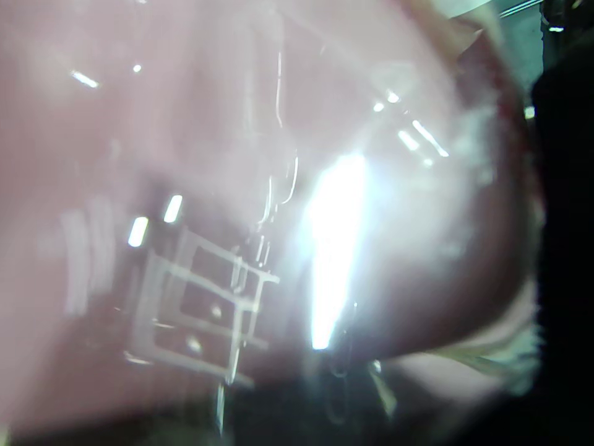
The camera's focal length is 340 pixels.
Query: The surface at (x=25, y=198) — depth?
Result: around 12.0 cm
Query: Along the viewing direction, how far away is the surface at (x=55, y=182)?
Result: around 12.6 cm
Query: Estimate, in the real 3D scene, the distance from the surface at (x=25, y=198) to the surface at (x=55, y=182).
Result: around 1.2 cm
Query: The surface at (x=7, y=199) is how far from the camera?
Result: around 11.7 cm
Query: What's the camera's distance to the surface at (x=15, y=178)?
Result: around 12.0 cm
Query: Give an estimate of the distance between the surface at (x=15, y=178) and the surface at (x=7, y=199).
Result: around 0.9 cm
